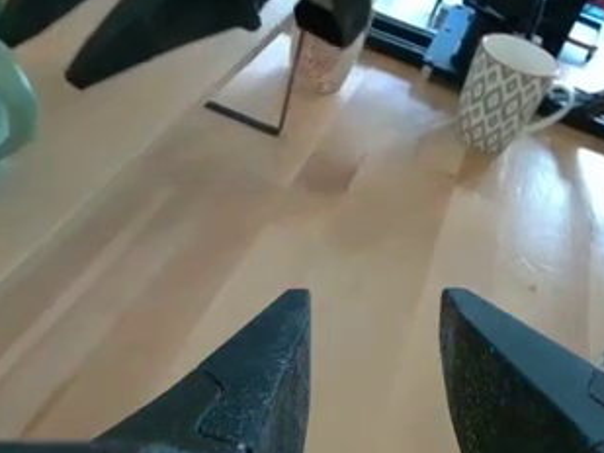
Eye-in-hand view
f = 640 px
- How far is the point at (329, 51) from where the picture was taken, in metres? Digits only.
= 0.660
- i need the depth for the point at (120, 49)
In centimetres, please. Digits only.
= 24.0
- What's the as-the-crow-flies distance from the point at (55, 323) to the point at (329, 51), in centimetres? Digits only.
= 39.1
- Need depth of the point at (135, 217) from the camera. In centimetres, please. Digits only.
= 51.6
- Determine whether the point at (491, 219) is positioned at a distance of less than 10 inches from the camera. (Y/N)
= N
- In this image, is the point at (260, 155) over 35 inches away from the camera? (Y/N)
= N
